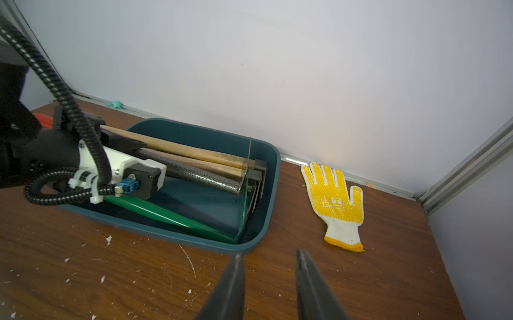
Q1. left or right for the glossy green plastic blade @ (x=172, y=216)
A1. Left

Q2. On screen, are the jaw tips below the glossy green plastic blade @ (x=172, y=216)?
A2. Yep

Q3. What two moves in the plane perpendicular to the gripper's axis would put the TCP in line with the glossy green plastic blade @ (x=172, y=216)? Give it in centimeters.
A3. 16.9 cm to the left and 13.2 cm down

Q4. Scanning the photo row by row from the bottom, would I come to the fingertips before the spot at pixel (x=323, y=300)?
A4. Nope

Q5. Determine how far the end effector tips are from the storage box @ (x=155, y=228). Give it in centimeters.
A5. 24.2 cm

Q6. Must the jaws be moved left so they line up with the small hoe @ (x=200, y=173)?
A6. Yep

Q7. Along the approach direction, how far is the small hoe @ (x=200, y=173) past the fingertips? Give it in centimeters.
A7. 25.8 cm

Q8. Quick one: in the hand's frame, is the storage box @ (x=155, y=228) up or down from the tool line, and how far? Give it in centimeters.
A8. 11.3 cm down

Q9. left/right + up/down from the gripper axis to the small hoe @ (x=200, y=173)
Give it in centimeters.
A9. 14.1 cm to the left and 9.8 cm down

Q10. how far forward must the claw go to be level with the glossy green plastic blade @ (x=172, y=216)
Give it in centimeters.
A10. 17.7 cm

